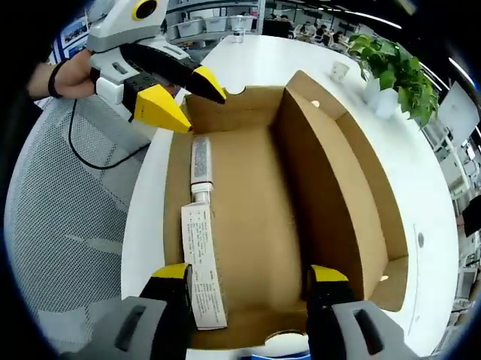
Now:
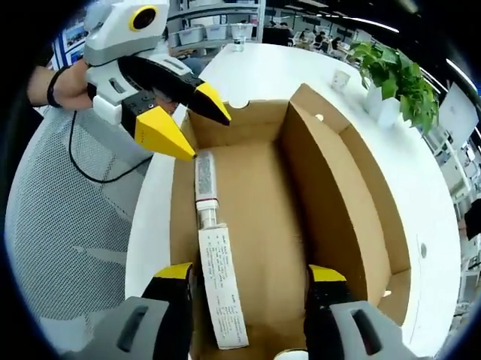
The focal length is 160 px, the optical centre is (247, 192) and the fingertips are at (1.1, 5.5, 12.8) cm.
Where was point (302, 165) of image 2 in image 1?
[297, 149]
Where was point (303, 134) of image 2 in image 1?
[298, 119]
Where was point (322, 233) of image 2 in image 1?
[316, 217]
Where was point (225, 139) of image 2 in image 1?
[222, 124]
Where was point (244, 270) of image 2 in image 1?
[237, 254]
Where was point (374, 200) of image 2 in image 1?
[370, 186]
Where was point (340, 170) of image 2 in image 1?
[336, 156]
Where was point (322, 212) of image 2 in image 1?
[317, 196]
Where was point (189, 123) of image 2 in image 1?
[187, 108]
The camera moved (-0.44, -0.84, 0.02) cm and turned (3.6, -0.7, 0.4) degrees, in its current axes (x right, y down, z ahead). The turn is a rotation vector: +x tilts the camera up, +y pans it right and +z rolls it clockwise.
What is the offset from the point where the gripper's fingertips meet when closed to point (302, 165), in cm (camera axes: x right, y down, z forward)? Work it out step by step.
Same point in image 1: (297, 149)
Lens distortion: small
Without the rotation = (297, 149) rotated by (-3.6, 0.7, -0.4) degrees = (298, 159)
Parallax in y = 159 - 165 = -6 px, too small to triangulate
Estimated depth: about 20.5 cm
Right of the camera: about 7.4 cm
Down from the camera: about -3.7 cm
Offset = (right, down, depth) - fingertips = (7.4, -3.7, 20.5) - (1.1, 5.5, 12.8) = (6.3, -9.2, 7.7) cm
Between the fingers? no
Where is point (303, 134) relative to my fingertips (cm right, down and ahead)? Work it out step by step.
Same point in image 1: (298, 119)
Lens distortion: too large to triangulate
Estimated depth: about 19.1 cm
Right of the camera: about 7.3 cm
Down from the camera: about -7.6 cm
Offset = (right, down, depth) - fingertips = (7.3, -7.6, 19.1) - (1.1, 5.5, 12.8) = (6.2, -13.1, 6.3) cm
Between the fingers? no
